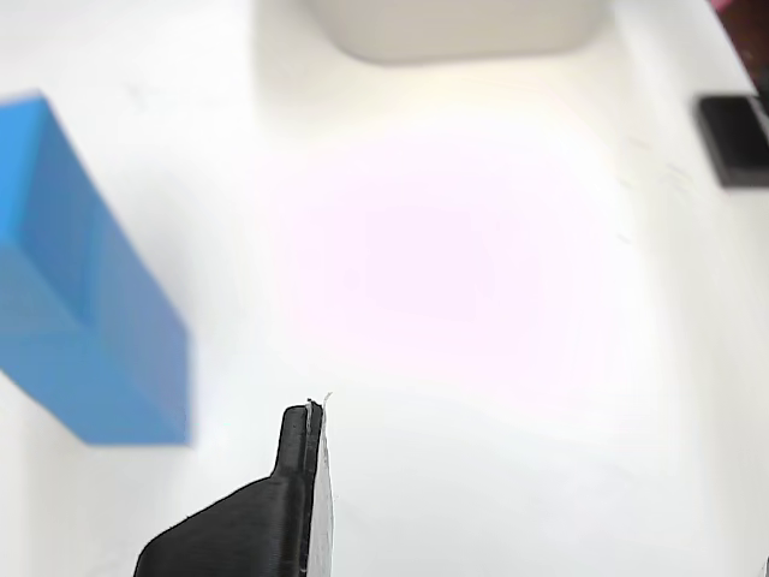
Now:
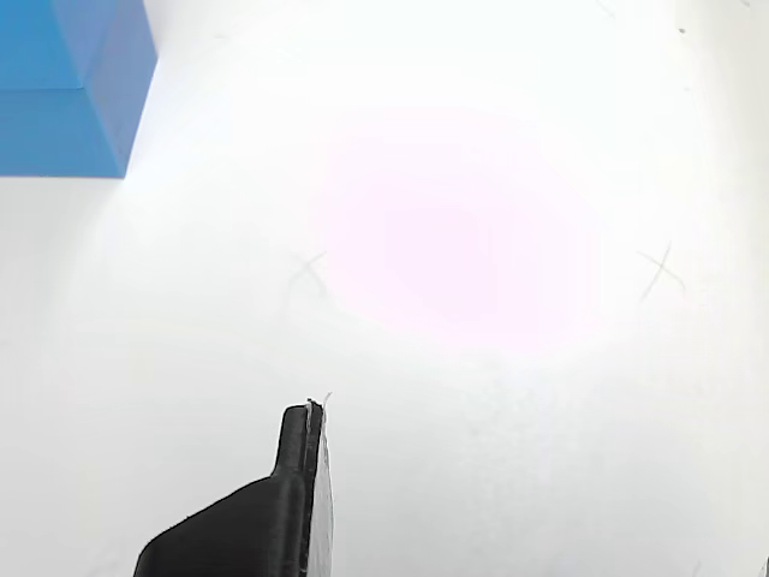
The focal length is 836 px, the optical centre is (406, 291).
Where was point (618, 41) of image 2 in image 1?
[555, 247]
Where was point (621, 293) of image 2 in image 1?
[560, 476]
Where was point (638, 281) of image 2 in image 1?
[574, 464]
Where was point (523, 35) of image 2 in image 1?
[472, 257]
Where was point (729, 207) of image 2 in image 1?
[654, 385]
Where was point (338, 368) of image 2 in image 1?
[344, 558]
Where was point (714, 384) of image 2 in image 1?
[640, 537]
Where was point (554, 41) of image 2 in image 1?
[499, 258]
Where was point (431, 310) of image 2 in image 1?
[410, 509]
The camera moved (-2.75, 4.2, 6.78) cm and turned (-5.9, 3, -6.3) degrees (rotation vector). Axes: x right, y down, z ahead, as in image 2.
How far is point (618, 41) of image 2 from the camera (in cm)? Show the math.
Same point in image 1: (555, 247)
Lens distortion: too large to triangulate
Depth ~ 27.6 cm
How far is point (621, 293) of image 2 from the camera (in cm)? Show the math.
Same point in image 1: (560, 476)
Lens distortion: too large to triangulate
Depth ~ 23.5 cm
